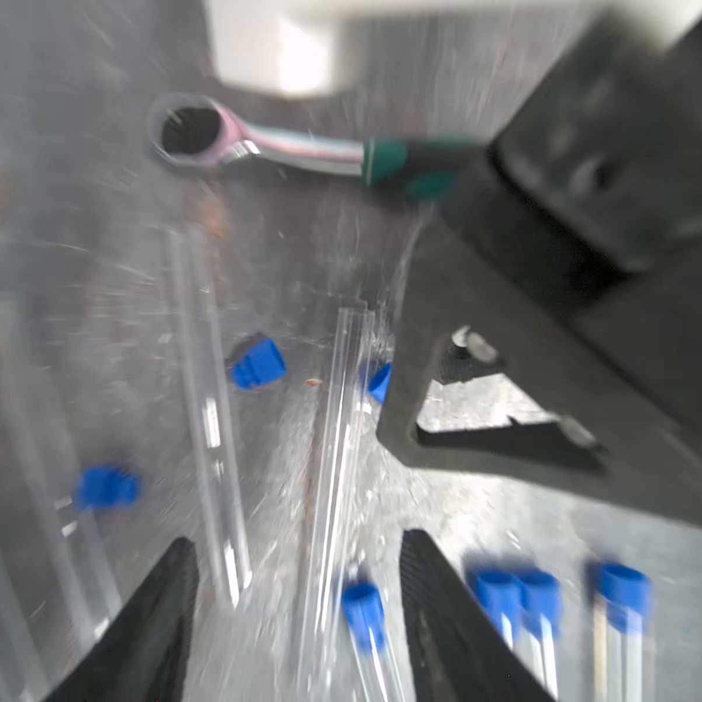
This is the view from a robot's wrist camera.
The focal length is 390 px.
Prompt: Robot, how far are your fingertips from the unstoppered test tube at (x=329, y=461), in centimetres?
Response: 7.4 cm

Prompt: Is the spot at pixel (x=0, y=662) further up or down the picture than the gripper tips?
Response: down

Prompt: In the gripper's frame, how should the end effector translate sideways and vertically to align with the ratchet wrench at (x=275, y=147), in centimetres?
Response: left 0.8 cm / up 8.2 cm

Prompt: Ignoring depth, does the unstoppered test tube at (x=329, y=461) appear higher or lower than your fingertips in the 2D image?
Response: higher

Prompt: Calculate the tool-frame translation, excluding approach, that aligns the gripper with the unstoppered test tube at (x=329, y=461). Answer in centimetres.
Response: right 1.5 cm / down 3.1 cm

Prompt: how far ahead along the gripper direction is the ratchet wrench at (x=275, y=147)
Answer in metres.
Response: 0.121 m

